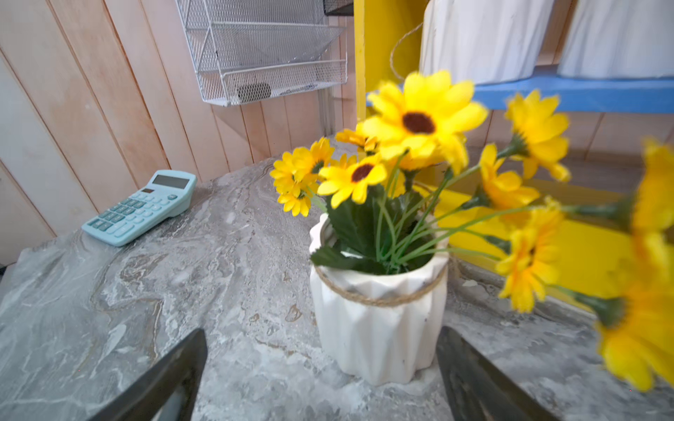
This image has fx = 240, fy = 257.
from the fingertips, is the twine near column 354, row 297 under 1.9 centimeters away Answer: Nope.
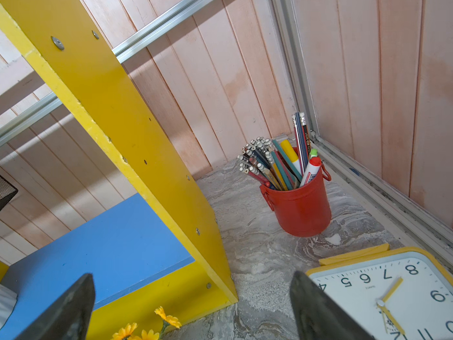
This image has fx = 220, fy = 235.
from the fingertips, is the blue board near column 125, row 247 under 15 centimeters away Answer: Nope.
